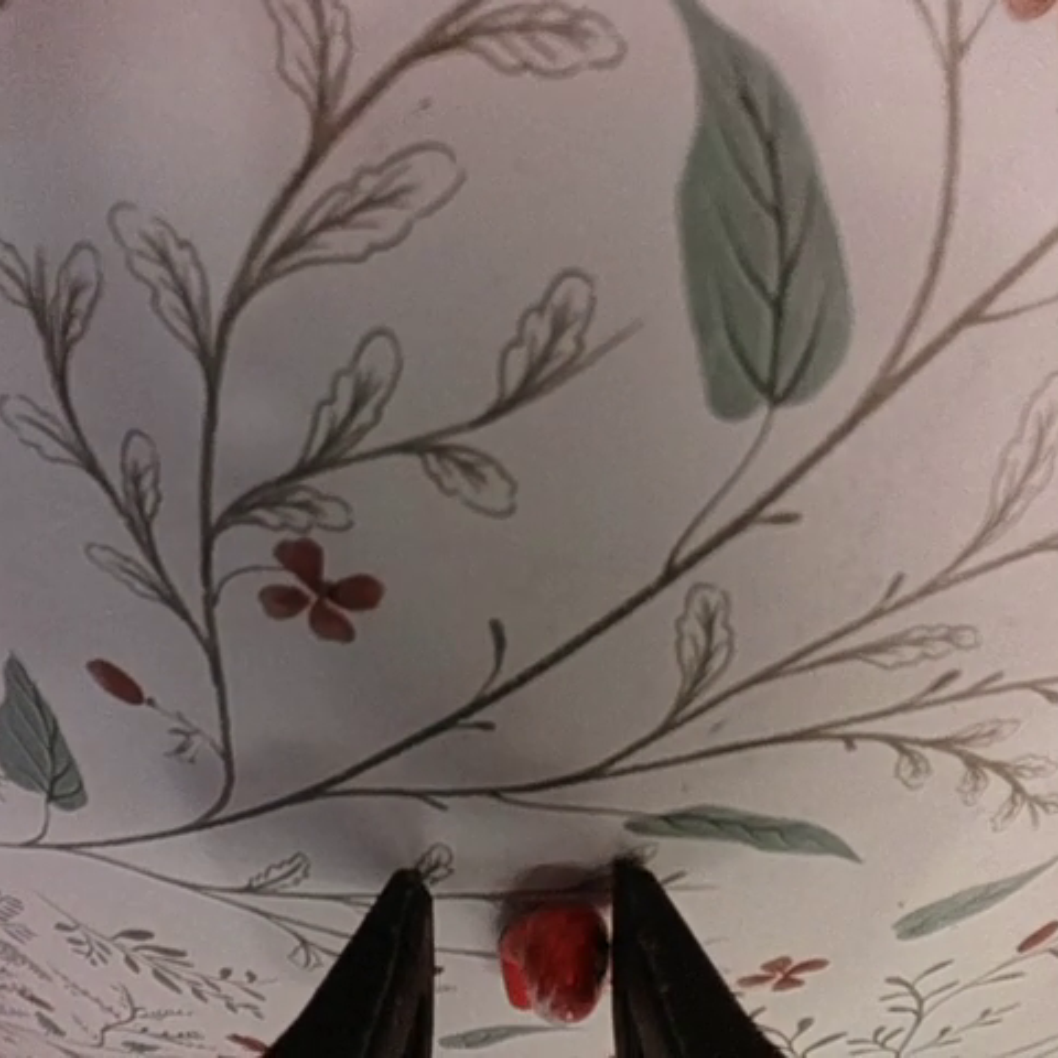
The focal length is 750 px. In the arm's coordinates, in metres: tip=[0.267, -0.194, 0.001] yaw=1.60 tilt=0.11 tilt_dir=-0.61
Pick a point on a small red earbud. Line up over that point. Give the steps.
Small red earbud: at (554, 959)
Where the gripper would land: (523, 887)
Gap right in the picture ≈ 0.005 m
Gap up in the picture ≈ -0.010 m
Picture right, in the arm's axes = (cos(yaw), sin(yaw)) = (cos(1.60), sin(1.60)) = (-0.029, 1.000)
Picture up, in the arm's axes = (-sin(yaw), cos(yaw)) = (-1.000, -0.029)
Move = gap right * picture right + gap up * picture up = 0.005 * (-0.029, 1.000) + (-0.010) * (-1.000, -0.029) = (0.010, 0.005) m
Goal = tip + move = (0.267, -0.194) + (0.010, 0.005) = (0.277, -0.189) m
Length of the move = sqrt(0.010^2 + 0.005^2) = 0.011 m
Lined up before moving (within 0.02 m)? 0.011 < 0.02, so yes
